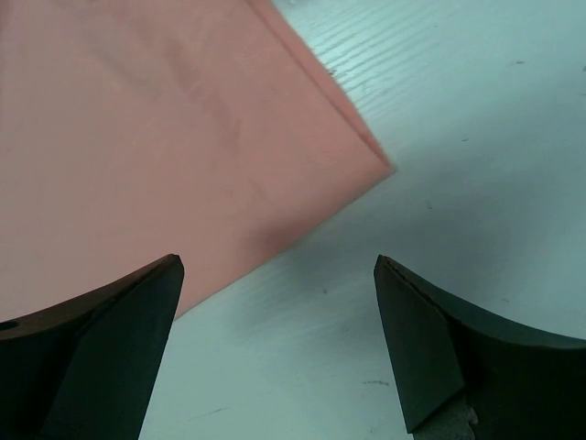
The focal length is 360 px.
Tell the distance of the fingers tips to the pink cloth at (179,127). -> About 10.6 cm
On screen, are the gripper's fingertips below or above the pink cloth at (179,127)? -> Below
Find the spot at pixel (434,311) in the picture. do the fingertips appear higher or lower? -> Higher
